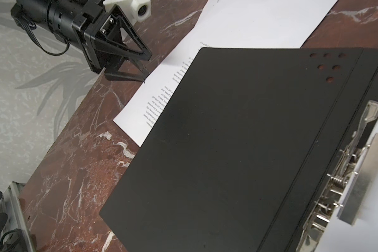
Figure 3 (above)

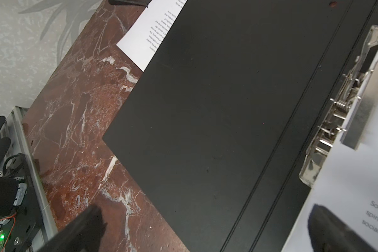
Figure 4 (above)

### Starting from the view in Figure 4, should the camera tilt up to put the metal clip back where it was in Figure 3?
yes

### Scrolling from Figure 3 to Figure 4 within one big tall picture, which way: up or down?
down

